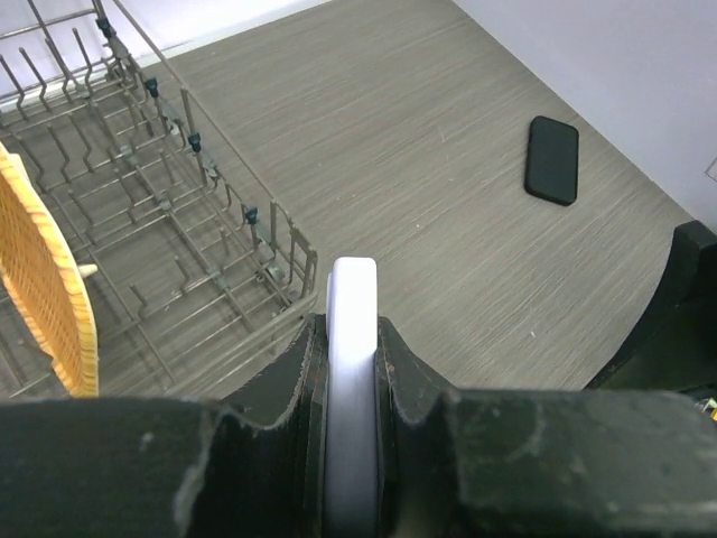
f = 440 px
Between point [33, 253] and point [283, 66], the one that comes first in depth is point [33, 253].
The distance between the lens and point [283, 169] is 57.0 centimetres.
The distance from the camera to point [448, 363] minus the distance to point [384, 385] comes out to 40.5 centimetres.
Of the two, point [611, 323] and point [596, 515], the one nearest the camera is point [596, 515].
distance from point [33, 253] to point [448, 363] is roughly 41.4 centimetres
